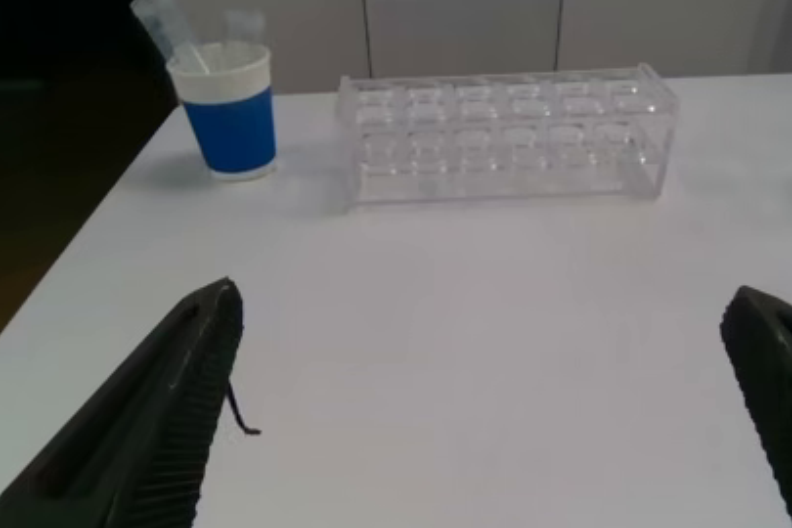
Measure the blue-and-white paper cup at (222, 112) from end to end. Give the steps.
True span ~ 10.6 cm
Opposite edges: (217, 43), (227, 178)
Apparent span = sqrt((227 - 217)**2 + (178 - 43)**2) = 135 px
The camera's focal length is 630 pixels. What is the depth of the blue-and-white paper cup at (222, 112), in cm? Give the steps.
Distance from the camera = focal length * true span / apparent span = 630 * 10.6 / 135 = 49.5 cm
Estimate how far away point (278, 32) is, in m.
1.23
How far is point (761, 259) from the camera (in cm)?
40.9
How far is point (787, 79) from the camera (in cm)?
64.0
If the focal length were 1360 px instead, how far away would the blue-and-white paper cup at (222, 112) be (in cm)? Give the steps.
Distance from the camera = focal length * true span / apparent span = 1360 * 10.6 / 135 = 106.8 cm
